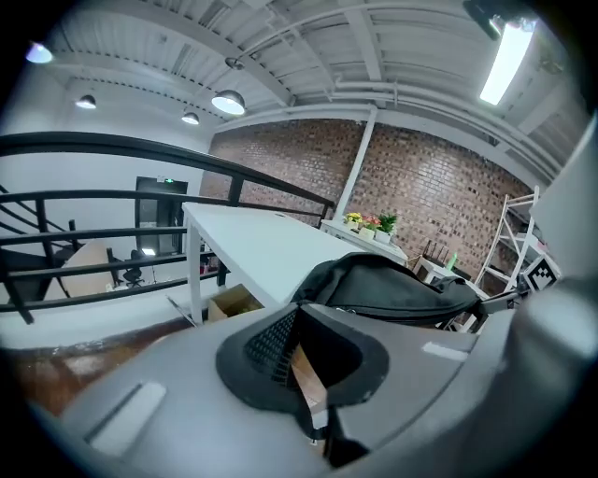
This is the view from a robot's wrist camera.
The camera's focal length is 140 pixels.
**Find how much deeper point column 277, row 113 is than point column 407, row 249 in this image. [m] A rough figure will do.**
0.9m

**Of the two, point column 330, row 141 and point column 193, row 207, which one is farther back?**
point column 330, row 141

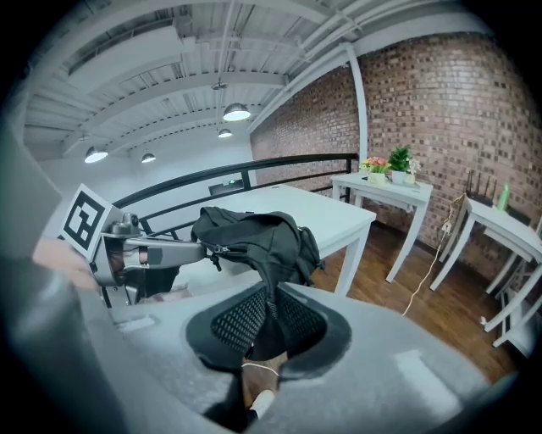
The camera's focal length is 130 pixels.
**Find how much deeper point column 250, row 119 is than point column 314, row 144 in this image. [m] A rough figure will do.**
2.5m

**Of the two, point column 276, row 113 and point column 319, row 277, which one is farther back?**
point column 276, row 113

